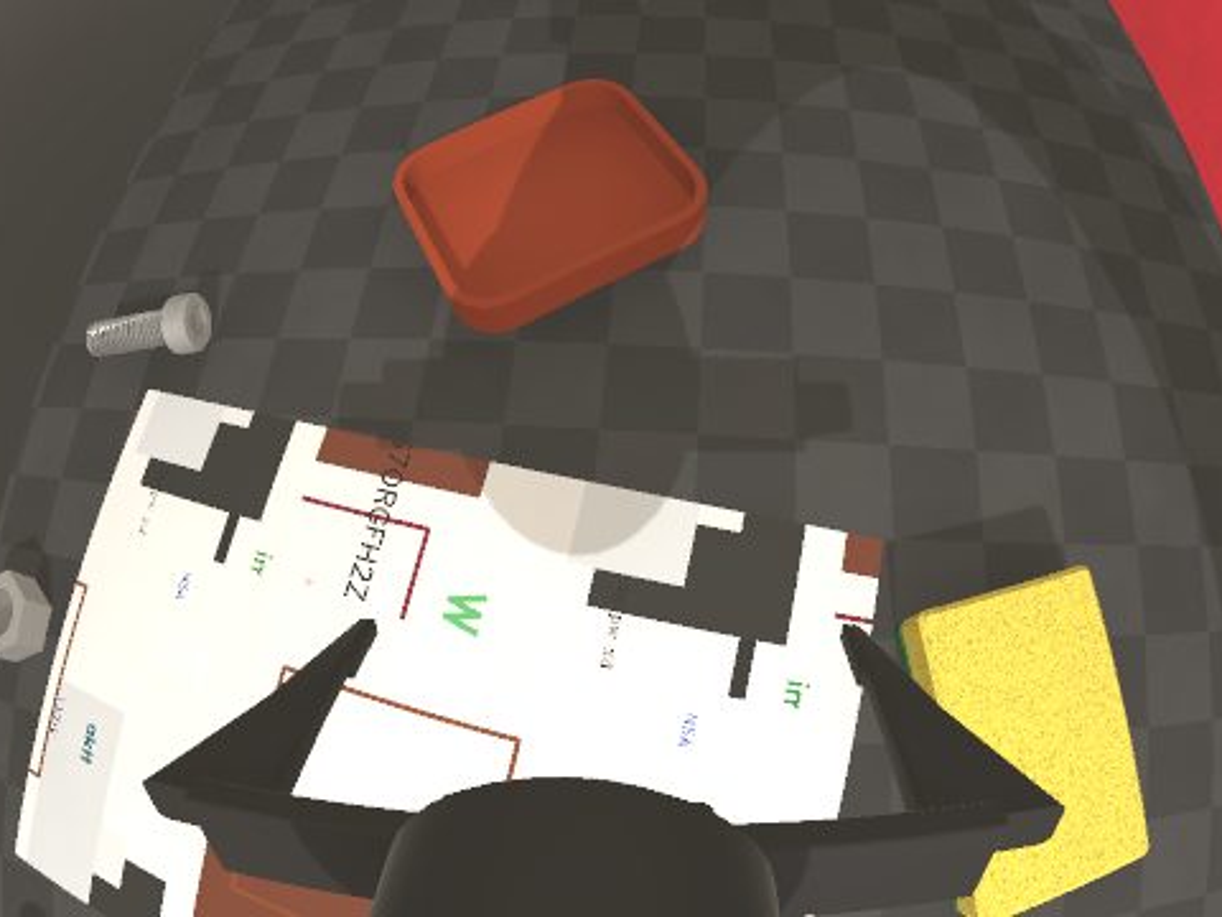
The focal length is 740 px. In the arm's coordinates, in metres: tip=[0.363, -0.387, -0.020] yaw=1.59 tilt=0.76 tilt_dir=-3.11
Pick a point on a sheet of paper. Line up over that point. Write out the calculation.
Sheet of paper: pixel (462, 655)
Going straight down, the gripper lands at: (618, 659)
Gap right in the picture ≈ -0.050 m
Gap up in the picture ≈ 0.000 m
Picture right, in the arm's axes = (cos(yaw), sin(yaw)) = (cos(1.59), sin(1.59)) = (-0.019, 1.000)
Picture up, in the arm's axes = (-sin(yaw), cos(yaw)) = (-1.000, -0.019)
Move = gap right · picture right + gap up · picture up = -0.050 · (-0.019, 1.000) + 0.000 · (-1.000, -0.019) = (0.001, -0.050) m
New position = tip + move = (0.363, -0.387) + (0.001, -0.050) = (0.364, -0.437) m
Length of the move = √(0.001² + (-0.050)²) = 0.050 m
Lined up already (within 0.02 m)? 0.050 ≥ 0.02, so no
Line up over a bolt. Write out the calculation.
Bolt: pixel (164, 327)
Going straight down, the gripper lands at: (618, 659)
Gap right in the picture ≈ -0.183 m
Gap up in the picture ≈ 0.117 m
Picture right, in the arm's axes = (cos(yaw), sin(yaw)) = (cos(1.59), sin(1.59)) = (-0.019, 1.000)
Picture up, in the arm's axes = (-sin(yaw), cos(yaw)) = (-1.000, -0.019)
Move = gap right · picture right + gap up · picture up = -0.183 · (-0.019, 1.000) + 0.117 · (-1.000, -0.019) = (-0.114, -0.185) m
New position = tip + move = (0.363, -0.387) + (-0.114, -0.185) = (0.249, -0.572) m
Length of the move = √((-0.114)² + (-0.185)²) = 0.217 m
Lined up already (within 0.02 m)? 0.217 ≥ 0.02, so no
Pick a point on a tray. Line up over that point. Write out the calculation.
Tray: pixel (548, 202)
Going straight down, the gripper lands at: (618, 659)
Gap right in the picture ≈ -0.030 m
Gap up in the picture ≈ 0.178 m
Picture right, in the arm's axes = (cos(yaw), sin(yaw)) = (cos(1.59), sin(1.59)) = (-0.019, 1.000)
Picture up, in the arm's axes = (-sin(yaw), cos(yaw)) = (-1.000, -0.019)
Move = gap right · picture right + gap up · picture up = -0.030 · (-0.019, 1.000) + 0.178 · (-1.000, -0.019) = (-0.177, -0.033) m
New position = tip + move = (0.363, -0.387) + (-0.177, -0.033) = (0.186, -0.420) m
Length of the move = √((-0.177)² + (-0.033)²) = 0.180 m
Lined up already (within 0.02 m)? 0.180 ≥ 0.02, so no
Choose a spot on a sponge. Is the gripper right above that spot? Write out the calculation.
Sponge: pixel (1039, 719)
Going straight down, the gripper lands at: (618, 659)
Gap right in the picture ≈ 0.127 m
Gap up in the picture ≈ -0.026 m
Picture right, in the arm's axes = (cos(yaw), sin(yaw)) = (cos(1.59), sin(1.59)) = (-0.019, 1.000)
Picture up, in the arm's axes = (-sin(yaw), cos(yaw)) = (-1.000, -0.019)
Move = gap right · picture right + gap up · picture up = 0.127 · (-0.019, 1.000) + (-0.026) · (-1.000, -0.019) = (0.024, 0.127) m
New position = tip + move = (0.363, -0.387) + (0.024, 0.127) = (0.387, -0.260) m
Length of the move = √(0.024² + 0.127²) = 0.129 m
Lined up (within 0.02 m)? 0.129 ≥ 0.02, so no
